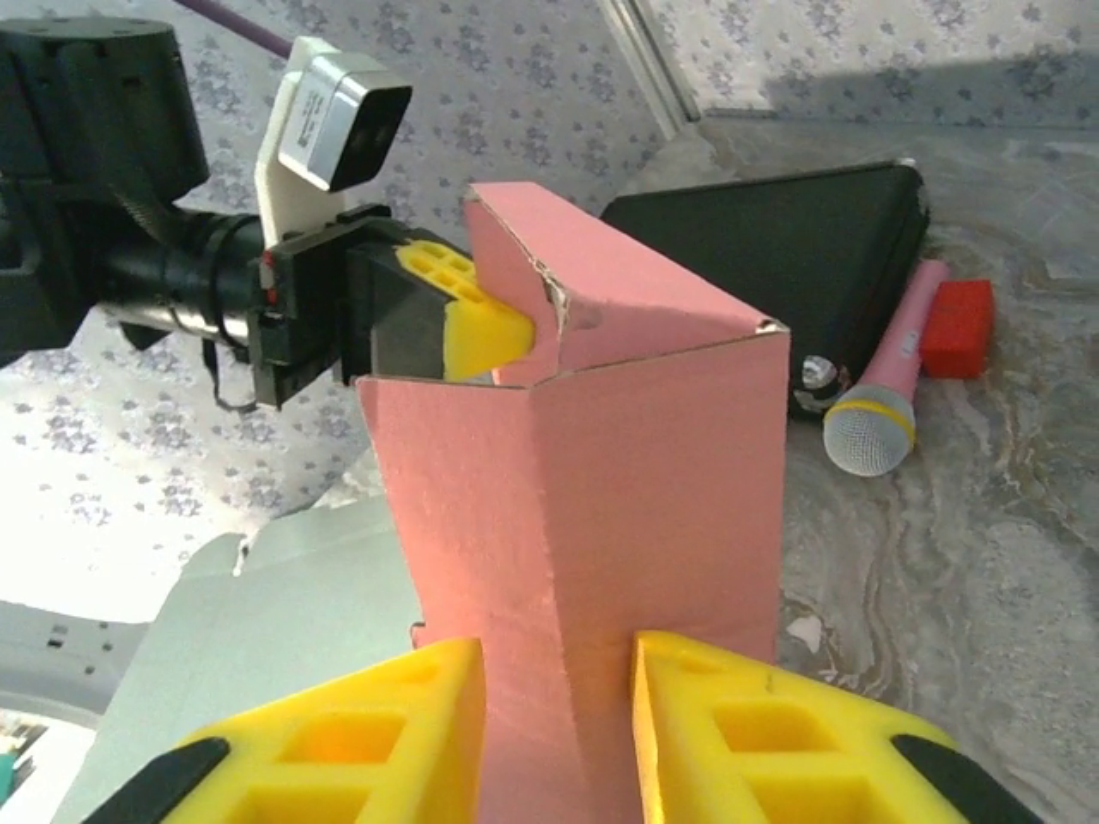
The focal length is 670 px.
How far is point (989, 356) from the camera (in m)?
0.427
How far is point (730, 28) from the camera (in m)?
0.707
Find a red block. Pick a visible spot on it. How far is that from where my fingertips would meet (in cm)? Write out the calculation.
Where the fingertips would meet: at (559, 666), depth ≈ 9.3 cm
Red block: at (955, 339), depth ≈ 41.4 cm
Ahead = object depth - fingertip depth = 41.4 - 9.3 = 32.1 cm
Right of the fingertips ≈ 25.0 cm
Down from the fingertips ≈ -8.1 cm
Total distance = sqrt(ahead^2 + right^2 + down^2) = sqrt(32.1^2 + 25.0^2 + (-8.1)^2) = 41.5 cm
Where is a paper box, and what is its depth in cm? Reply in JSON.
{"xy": [586, 502], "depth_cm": 8.3}
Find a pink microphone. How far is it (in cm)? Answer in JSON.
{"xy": [871, 421], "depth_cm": 39.2}
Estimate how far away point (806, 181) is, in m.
0.528
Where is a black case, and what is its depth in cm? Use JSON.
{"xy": [818, 248], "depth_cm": 47.5}
